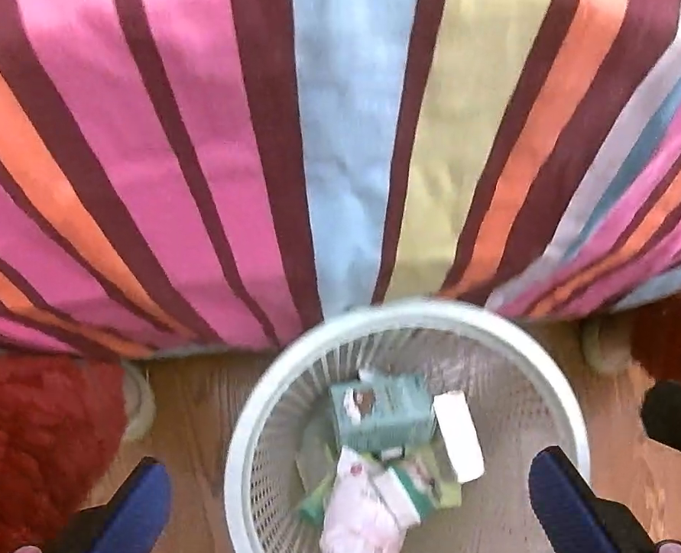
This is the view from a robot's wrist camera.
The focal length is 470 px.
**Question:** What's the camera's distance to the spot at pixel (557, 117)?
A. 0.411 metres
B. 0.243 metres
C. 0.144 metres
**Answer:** C

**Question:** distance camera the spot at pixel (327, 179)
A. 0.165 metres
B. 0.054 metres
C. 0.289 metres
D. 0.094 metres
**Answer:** A

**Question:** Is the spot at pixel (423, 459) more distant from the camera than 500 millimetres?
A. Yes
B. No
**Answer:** B

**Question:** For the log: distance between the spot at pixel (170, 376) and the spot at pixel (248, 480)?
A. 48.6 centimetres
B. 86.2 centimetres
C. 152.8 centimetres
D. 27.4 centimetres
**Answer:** D

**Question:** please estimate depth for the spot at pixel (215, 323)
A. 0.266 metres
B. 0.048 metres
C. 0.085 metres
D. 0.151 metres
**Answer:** A

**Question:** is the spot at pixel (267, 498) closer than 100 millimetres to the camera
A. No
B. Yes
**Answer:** A

